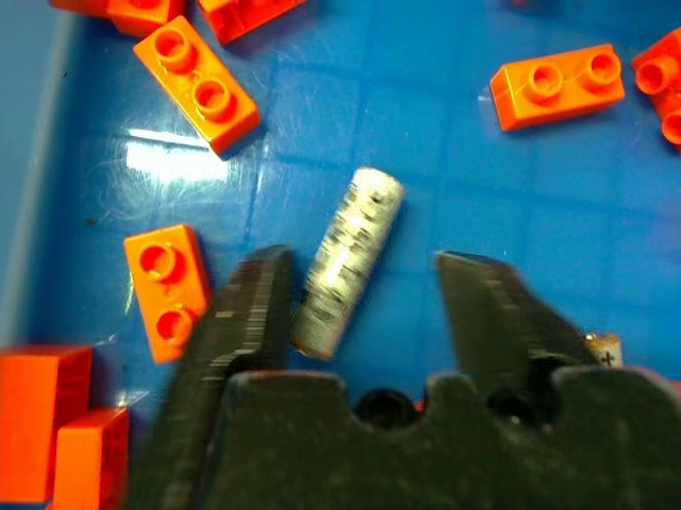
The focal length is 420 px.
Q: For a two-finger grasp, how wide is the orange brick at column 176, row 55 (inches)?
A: 0.6 in.
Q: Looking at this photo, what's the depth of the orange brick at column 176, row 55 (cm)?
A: 10.4 cm.
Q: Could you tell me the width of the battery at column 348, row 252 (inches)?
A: 0.6 in.
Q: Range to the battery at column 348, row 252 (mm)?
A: 102 mm.
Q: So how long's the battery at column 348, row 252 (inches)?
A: 1.9 in.
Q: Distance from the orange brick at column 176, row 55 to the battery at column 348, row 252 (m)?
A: 0.065 m.
